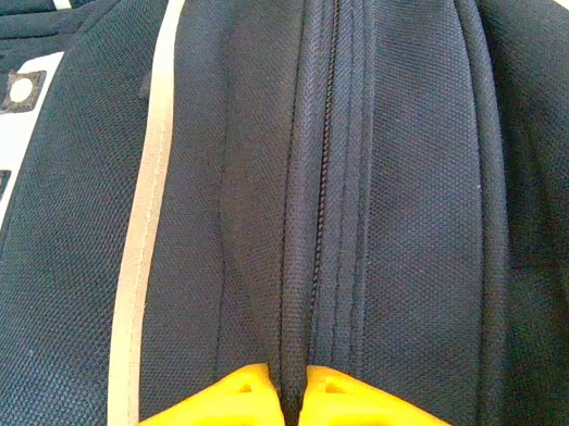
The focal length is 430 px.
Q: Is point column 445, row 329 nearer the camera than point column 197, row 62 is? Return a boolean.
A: True
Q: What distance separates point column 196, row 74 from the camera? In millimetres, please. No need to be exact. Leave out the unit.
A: 134
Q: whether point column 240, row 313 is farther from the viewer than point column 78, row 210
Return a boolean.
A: False
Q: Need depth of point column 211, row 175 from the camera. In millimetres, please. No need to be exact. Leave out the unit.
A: 127
